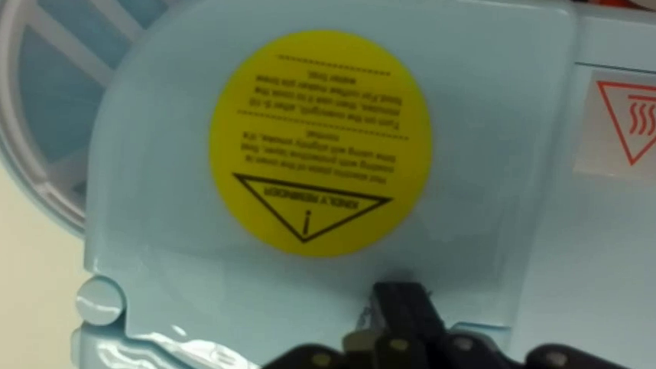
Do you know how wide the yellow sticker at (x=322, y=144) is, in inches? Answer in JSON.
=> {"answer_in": 2.5}
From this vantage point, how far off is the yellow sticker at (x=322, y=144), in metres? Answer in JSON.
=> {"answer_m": 0.162}
